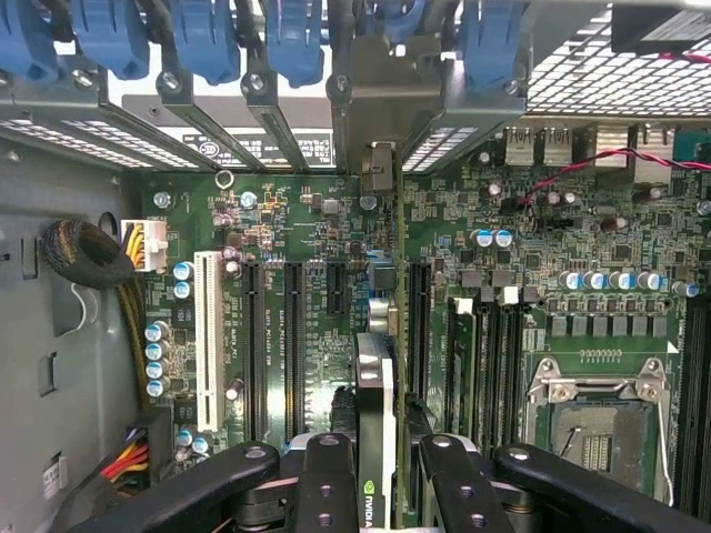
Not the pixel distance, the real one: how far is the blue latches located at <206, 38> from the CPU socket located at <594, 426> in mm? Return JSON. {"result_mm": 244}
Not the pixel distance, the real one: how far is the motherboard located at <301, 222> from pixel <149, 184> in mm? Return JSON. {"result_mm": 76}
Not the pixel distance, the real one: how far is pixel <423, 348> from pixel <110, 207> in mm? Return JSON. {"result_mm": 161}
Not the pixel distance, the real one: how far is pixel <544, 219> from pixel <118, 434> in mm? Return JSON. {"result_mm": 226}
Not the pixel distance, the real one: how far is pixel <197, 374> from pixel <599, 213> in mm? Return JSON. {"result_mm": 213}
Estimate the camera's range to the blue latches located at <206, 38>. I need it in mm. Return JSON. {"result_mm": 89}
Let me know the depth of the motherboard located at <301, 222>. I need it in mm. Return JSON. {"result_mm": 215}
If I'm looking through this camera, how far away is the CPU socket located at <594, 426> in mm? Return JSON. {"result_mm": 225}
